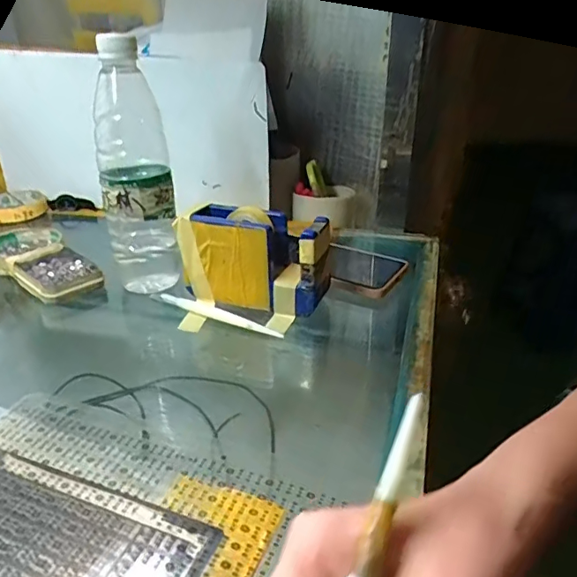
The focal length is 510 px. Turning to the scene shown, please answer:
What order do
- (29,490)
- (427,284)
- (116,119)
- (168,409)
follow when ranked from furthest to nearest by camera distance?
(168,409), (427,284), (116,119), (29,490)

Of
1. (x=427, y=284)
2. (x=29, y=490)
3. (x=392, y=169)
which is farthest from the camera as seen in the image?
(x=392, y=169)

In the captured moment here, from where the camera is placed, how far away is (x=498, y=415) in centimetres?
54.9

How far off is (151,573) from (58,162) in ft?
2.188

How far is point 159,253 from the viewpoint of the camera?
510mm

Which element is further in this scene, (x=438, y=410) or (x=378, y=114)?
(x=378, y=114)

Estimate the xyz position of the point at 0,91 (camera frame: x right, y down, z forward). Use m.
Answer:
(-0.403, -0.276, 0.719)

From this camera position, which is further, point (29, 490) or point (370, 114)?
point (370, 114)

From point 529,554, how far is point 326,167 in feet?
2.192

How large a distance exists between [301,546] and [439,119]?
1.966ft

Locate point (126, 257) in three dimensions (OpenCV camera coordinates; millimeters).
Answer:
(-155, -30, 493)

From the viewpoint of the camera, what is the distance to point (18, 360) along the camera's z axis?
0.761m

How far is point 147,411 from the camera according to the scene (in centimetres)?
60.1

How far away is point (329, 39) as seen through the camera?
68.5 cm

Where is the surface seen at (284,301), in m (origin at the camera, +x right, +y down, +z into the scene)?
(-0.004, 0.011, 0.456)

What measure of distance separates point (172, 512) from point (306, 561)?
121 millimetres

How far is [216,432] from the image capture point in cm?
57.2

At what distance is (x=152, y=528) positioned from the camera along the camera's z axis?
0.848 feet

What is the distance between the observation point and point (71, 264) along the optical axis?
551mm

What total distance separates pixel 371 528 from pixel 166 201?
0.380 meters

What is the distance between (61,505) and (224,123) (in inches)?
18.65

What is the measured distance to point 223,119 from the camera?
2.036ft

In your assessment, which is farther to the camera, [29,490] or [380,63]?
[380,63]
